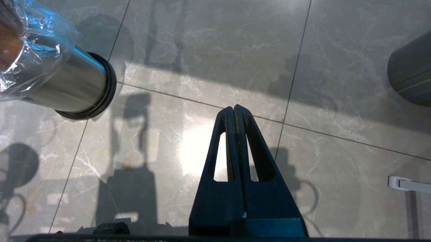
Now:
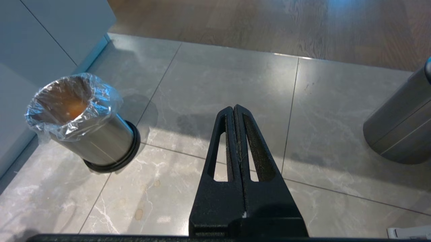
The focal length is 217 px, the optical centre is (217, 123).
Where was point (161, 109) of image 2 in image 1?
[136, 37]
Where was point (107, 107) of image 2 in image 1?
[54, 47]
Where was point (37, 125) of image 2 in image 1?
out of view
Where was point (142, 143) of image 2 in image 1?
[119, 82]
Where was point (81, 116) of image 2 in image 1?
[16, 64]
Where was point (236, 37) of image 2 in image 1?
out of view
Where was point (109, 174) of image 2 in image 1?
[86, 121]
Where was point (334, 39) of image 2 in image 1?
out of view
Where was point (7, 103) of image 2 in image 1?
out of view
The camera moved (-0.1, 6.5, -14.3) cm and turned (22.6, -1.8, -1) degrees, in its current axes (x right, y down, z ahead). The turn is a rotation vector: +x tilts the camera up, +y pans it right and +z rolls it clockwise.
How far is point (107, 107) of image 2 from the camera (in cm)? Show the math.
Match in image 1: (54, 47)
Lens distortion: small
Corrected for the turn = (54, 47) rotated by (-22.6, 1.8, 1) degrees = (74, 134)
Parallax in x = 74 - 107 = -33 px
Pixels from centre = 74 - 217 = -143 px
Depth = (focal length × move right - pixels from centre × move ahead) / parallax = (217 × (-0.1) - (-143) × (-14.3)) / (-33) = (-21.7 - 2044.9) / (-33) = -2066.6 / (-33) = 62.6 cm
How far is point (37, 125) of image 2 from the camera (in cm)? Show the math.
Match in image 1: out of view, so can't triangulate
Estimated depth ≈ 56.8 cm
